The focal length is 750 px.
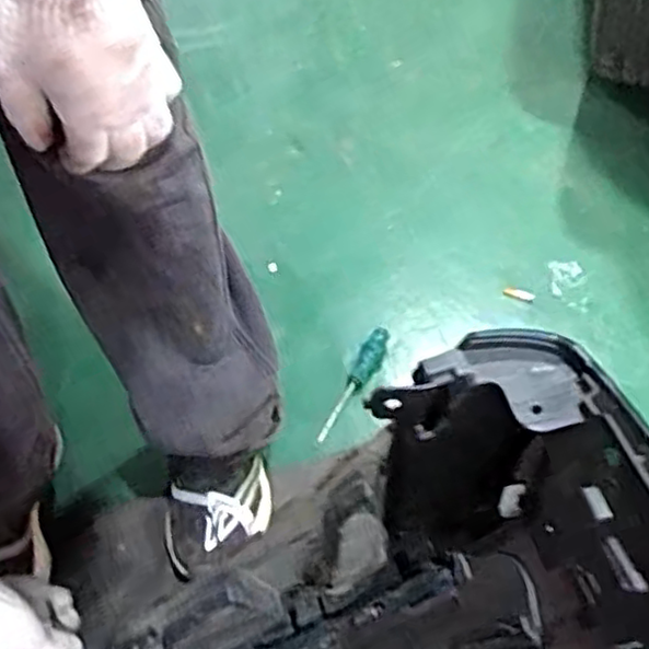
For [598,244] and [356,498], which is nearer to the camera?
[356,498]

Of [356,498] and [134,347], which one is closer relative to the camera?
[356,498]

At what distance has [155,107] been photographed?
0.56 meters

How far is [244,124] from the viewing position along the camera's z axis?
50.54 inches

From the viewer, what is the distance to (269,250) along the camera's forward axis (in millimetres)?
1092

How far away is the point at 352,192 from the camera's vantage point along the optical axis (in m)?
1.18

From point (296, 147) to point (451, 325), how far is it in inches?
16.72

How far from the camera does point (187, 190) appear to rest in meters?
0.66

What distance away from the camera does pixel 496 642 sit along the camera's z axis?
472 mm

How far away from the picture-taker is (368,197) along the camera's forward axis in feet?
3.86

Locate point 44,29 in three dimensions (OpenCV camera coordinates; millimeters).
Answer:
(-173, -181, 486)

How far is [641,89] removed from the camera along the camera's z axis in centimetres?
128.6

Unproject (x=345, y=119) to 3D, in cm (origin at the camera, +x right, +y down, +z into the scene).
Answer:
(3.7, -34.6, 130.8)

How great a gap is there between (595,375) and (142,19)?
1.281 feet

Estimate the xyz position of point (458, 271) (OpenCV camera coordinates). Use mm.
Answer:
(193, -74, 1078)

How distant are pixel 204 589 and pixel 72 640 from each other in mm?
108

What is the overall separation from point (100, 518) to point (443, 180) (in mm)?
728

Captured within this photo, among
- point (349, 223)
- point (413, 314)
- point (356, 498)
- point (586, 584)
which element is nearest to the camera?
point (586, 584)

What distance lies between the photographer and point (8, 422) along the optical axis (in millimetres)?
768

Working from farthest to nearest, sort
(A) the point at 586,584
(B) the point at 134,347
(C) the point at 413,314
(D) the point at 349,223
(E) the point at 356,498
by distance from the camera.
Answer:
(D) the point at 349,223
(C) the point at 413,314
(B) the point at 134,347
(E) the point at 356,498
(A) the point at 586,584

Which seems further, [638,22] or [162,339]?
[638,22]

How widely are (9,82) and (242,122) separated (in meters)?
0.80

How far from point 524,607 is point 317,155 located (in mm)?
898
